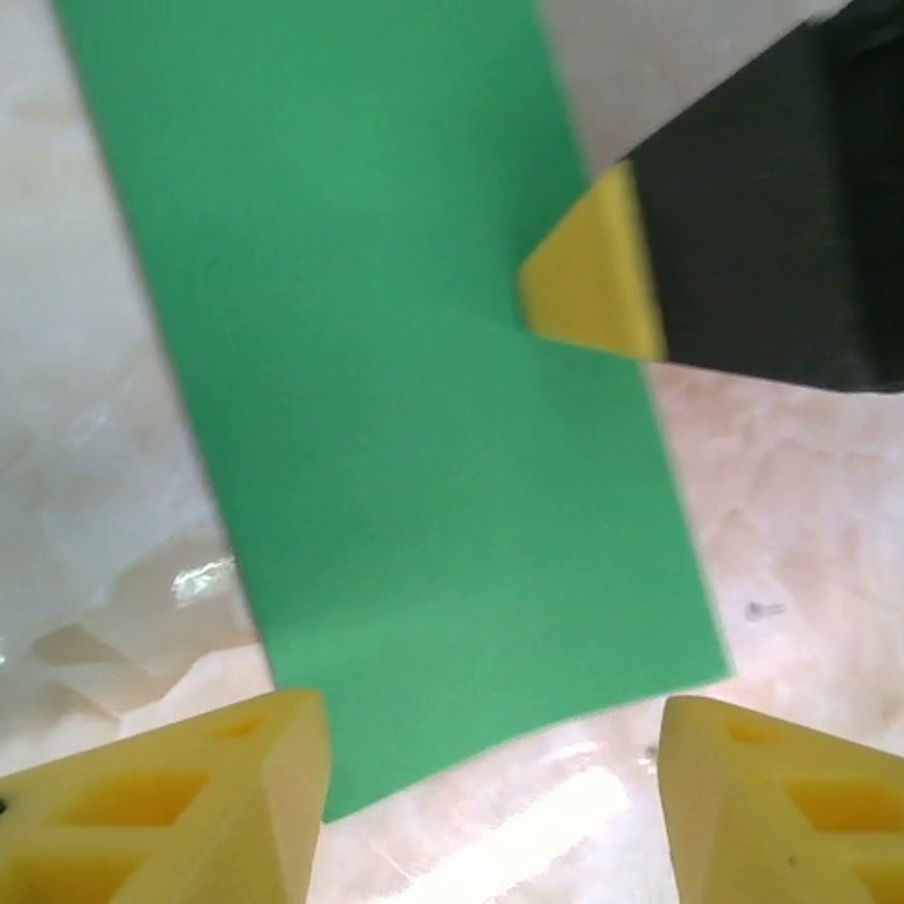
Input: Report fingertip-to-green paper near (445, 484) range.
a. 150 mm
b. 257 mm
c. 88 mm
d. 441 mm
Output: c.
